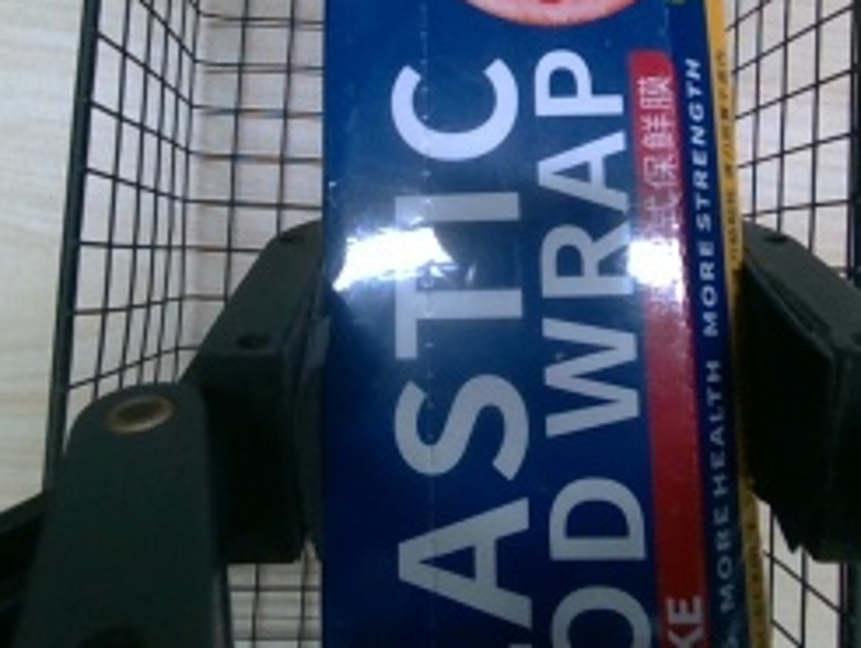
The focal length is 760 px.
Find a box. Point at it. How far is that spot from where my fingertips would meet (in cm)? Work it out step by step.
Where the fingertips would meet: at (516, 278), depth ≈ 11.4 cm
Box: at (540, 509), depth ≈ 6.9 cm
Forward = object depth - fingertip depth = 6.9 - 11.4 = -4.5 cm
Right of the fingertips ≈ -0.1 cm
Down from the fingertips ≈ 1.8 cm
Total distance = √(forward² + right² + down²) = √((-4.5)² + (-0.1)² + 1.8²) = 4.8 cm
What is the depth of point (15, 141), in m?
0.207
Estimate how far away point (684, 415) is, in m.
0.071
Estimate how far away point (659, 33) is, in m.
0.077
